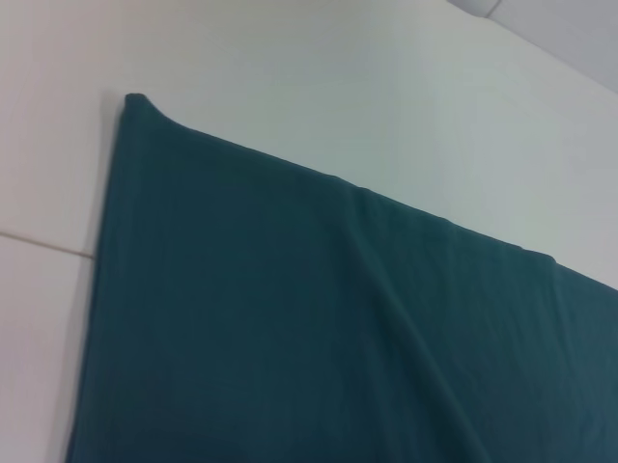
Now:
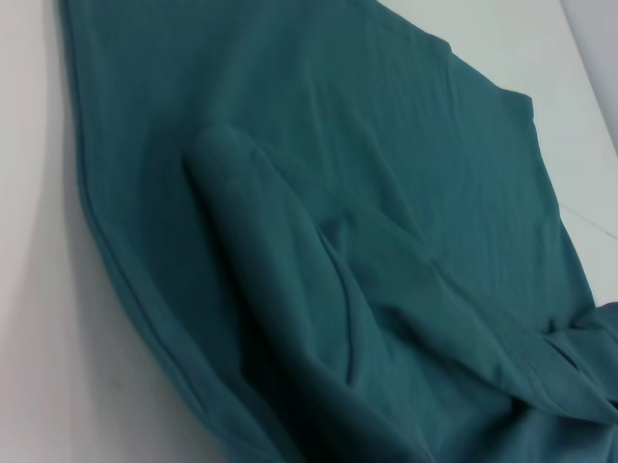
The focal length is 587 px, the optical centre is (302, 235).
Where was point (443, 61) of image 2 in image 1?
[546, 277]
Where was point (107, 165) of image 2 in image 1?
out of view
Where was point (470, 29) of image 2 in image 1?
[581, 221]
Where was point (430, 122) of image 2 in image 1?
[534, 363]
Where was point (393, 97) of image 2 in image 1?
[481, 345]
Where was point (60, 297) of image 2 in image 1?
out of view
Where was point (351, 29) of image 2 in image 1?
[423, 272]
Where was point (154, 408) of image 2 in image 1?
out of view
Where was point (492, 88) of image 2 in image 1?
out of view
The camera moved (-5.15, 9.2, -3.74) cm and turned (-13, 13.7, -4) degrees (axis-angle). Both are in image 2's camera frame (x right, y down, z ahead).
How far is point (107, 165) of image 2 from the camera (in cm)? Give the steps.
Same point in image 1: out of view, so can't triangulate
Depth: about 24.7 cm
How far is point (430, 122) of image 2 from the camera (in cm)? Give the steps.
Same point in image 1: (534, 363)
Lens distortion: small
Corrected for the turn = (534, 363) rotated by (13, -13.7, 4) degrees = (375, 234)
Shift in y = 234 - 122 = 112 px
Pixels from centre = 234 - 235 = -1 px
Depth = (focal length * move down - pixels from centre * move ahead) / shift = (587 * 9.2 - (-1) * (-3.74)) / 112 = (5400.4 - 3.74) / 112 = 5396.66 / 112 = 48.2 cm
